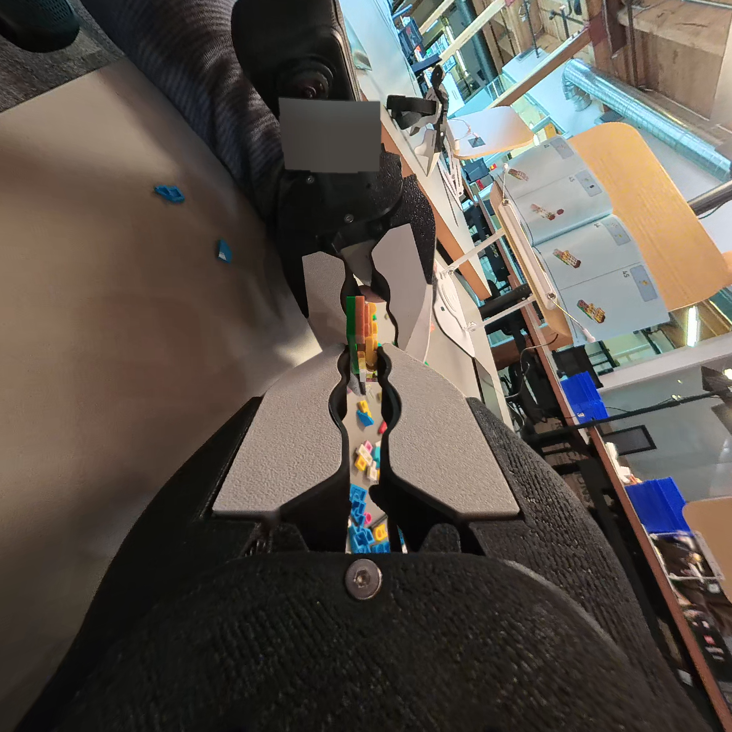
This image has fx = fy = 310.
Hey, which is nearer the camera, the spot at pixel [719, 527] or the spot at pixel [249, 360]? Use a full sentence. When the spot at pixel [719, 527] and the spot at pixel [249, 360] are compared by distance to the camera, the closer is the spot at pixel [249, 360].
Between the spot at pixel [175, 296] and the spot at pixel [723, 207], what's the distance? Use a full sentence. The vector from the spot at pixel [175, 296] to the spot at pixel [723, 207] has a length of 5.304 m.
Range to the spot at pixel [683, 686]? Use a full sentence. Along the camera's viewing axis, the spot at pixel [683, 686] is 1.024 m out.
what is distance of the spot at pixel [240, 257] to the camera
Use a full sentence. In this image, the depth of the spot at pixel [240, 257] is roughly 0.217 m.
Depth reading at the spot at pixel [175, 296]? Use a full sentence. The spot at pixel [175, 296] has a depth from the camera of 0.167 m.
